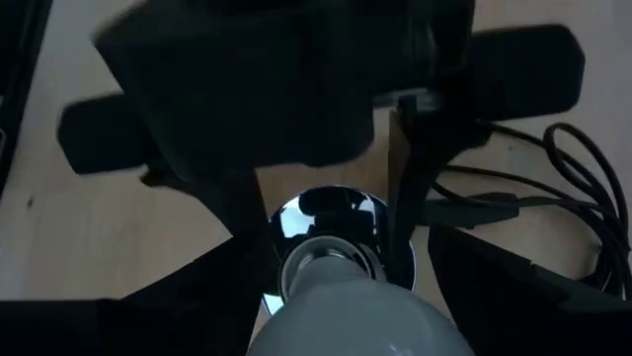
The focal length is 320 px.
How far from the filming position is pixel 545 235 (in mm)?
204

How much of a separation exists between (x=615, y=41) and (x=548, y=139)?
3.64 inches

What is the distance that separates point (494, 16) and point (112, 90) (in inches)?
11.49

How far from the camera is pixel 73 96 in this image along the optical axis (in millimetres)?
246

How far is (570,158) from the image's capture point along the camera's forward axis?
0.209 meters

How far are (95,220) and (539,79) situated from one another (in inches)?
10.62

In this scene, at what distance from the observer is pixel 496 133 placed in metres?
0.218

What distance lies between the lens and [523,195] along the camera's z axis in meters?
0.209

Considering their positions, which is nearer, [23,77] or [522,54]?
[522,54]

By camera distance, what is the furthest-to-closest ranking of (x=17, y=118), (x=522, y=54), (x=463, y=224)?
(x=17, y=118), (x=463, y=224), (x=522, y=54)

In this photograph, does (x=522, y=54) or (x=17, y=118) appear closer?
(x=522, y=54)

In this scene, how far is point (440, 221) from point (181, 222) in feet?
0.578

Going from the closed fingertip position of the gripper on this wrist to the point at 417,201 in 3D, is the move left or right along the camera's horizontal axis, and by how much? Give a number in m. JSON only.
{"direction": "right", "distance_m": 0.030}

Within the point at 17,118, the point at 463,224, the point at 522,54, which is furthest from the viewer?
the point at 17,118

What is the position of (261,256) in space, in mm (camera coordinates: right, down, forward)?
(-17, 23, 97)

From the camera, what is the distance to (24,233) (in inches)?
9.12

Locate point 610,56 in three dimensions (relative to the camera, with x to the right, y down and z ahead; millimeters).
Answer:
(204, -85, 220)

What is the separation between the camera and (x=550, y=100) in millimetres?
89

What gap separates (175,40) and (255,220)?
0.296 feet

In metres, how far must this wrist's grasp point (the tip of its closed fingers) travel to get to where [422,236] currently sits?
0.119

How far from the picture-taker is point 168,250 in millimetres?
222

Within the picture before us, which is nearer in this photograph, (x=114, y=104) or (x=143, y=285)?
(x=114, y=104)

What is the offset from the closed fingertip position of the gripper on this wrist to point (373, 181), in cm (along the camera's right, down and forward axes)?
(2.8, -1.7, 10.9)

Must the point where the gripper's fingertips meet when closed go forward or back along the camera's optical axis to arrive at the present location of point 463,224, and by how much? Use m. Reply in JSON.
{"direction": "forward", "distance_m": 0.094}

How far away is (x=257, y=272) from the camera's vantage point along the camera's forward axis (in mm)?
93

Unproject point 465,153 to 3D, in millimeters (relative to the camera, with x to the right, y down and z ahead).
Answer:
(101, -17, 217)
